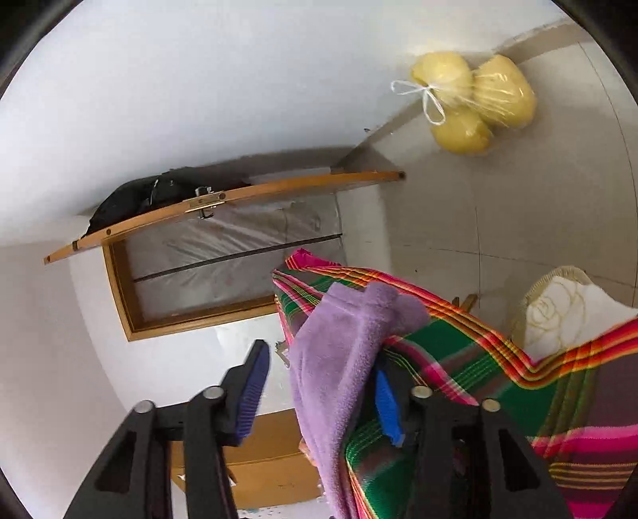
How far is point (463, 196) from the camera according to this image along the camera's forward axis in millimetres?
711

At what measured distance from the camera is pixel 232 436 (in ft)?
0.197

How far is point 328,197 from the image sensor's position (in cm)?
199.0

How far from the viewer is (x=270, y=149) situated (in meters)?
1.083

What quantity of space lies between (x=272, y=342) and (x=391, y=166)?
57.90 inches

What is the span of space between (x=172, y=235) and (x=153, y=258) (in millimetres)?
262

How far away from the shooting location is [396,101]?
2.295 feet

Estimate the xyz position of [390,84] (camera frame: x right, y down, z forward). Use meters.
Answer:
(0.238, -0.624, 0.572)

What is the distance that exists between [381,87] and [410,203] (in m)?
0.567

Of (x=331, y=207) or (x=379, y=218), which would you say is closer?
(x=379, y=218)

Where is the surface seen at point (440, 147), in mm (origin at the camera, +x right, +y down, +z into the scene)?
(460, -494, 734)

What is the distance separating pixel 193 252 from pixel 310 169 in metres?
1.132

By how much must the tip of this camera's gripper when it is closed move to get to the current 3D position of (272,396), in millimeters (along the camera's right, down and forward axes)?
(-380, 953, 1806)

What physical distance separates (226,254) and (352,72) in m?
1.669

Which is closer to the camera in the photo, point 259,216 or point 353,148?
point 353,148

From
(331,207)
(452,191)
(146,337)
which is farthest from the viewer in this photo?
(331,207)

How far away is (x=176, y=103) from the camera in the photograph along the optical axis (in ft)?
1.531

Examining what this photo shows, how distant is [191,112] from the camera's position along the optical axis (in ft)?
1.800

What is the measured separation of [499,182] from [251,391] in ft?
2.628

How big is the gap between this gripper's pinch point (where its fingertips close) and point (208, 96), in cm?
72.5

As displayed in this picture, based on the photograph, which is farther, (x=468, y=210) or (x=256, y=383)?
(x=468, y=210)

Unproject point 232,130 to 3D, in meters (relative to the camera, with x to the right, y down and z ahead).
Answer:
(-0.317, -0.570, 0.771)

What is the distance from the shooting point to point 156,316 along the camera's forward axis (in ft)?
5.985

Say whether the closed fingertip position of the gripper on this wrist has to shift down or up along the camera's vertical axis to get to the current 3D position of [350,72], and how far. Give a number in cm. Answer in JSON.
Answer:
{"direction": "up", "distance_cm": 61.5}

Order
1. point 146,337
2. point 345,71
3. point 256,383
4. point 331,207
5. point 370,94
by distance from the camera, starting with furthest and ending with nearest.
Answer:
point 331,207
point 146,337
point 370,94
point 345,71
point 256,383

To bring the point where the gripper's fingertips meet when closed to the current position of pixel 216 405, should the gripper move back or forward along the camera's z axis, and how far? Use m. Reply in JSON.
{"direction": "back", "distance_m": 0.062}

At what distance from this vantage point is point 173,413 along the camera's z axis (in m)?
0.064
